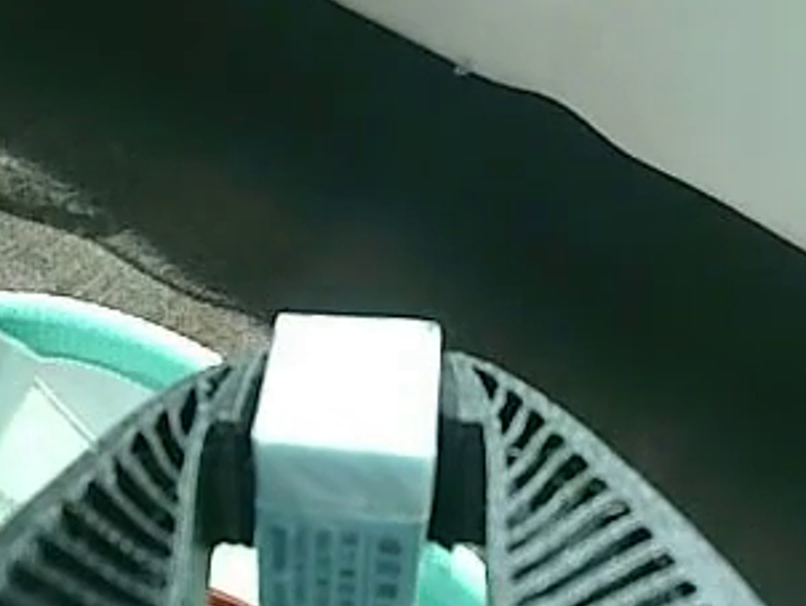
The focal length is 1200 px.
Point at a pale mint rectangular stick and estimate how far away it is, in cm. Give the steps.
Location: (342, 575)
Edge pixels: (256, 564), (416, 571)
Size in pixels = sqrt((416 - 256)**2 + (571 - 564)**2) = 160 px
True size ~ 1.7 cm
Distance = focal length * true size / size in pixels = 1200 * 1.7 / 160 = 12.8 cm
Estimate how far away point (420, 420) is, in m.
0.120
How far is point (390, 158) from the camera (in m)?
0.479
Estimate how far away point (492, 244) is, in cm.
44.8
